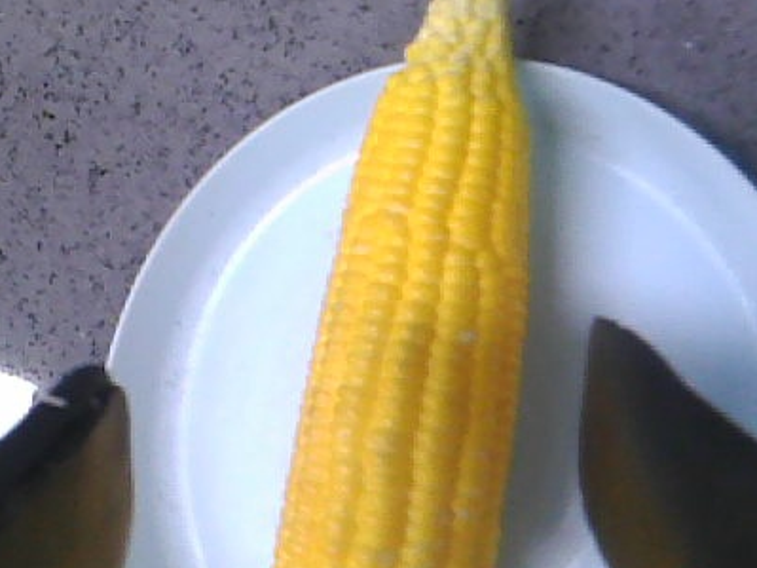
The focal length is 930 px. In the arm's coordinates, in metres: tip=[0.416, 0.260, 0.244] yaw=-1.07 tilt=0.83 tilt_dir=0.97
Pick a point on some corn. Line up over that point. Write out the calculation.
Corn: pixel (387, 544)
Spot straight below the gripper: (597, 471)
Error right in the picture ≈ -0.029 m
Error up in the picture ≈ -0.014 m
Picture right, in the arm's axes = (cos(yaw), sin(yaw)) = (cos(-1.07), sin(-1.07)) = (0.480, -0.877)
Picture up, in the arm's axes = (-sin(yaw), cos(yaw)) = (0.877, 0.480)
Move = error right × picture right + error up × picture up = -0.029 × (0.480, -0.877) + (-0.014) × (0.877, 0.480) = (-0.026, 0.019) m
New position = tip + move = (0.416, 0.260) + (-0.026, 0.019) = (0.390, 0.279) m
Distance to move = √((-0.026)² + 0.019²) = 0.032 m
Already lined up (within 0.02 m)? 0.032 ≥ 0.02, so no
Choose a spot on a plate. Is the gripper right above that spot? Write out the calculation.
Plate: pixel (657, 240)
Spot straight below the gripper: (597, 471)
Error right in the picture ≈ 0.022 m
Error up in the picture ≈ 0.049 m
Picture right, in the arm's axes = (cos(yaw), sin(yaw)) = (cos(-1.07), sin(-1.07)) = (0.480, -0.877)
Picture up, in the arm's axes = (-sin(yaw), cos(yaw)) = (0.877, 0.480)
Move = error right × picture right + error up × picture up = 0.022 × (0.480, -0.877) + 0.049 × (0.877, 0.480) = (0.054, 0.004) m
New position = tip + move = (0.416, 0.260) + (0.054, 0.004) = (0.470, 0.264) m
Distance to move = √(0.054² + 0.004²) = 0.054 m
Lined up (within 0.02 m)? 0.054 ≥ 0.02, so no
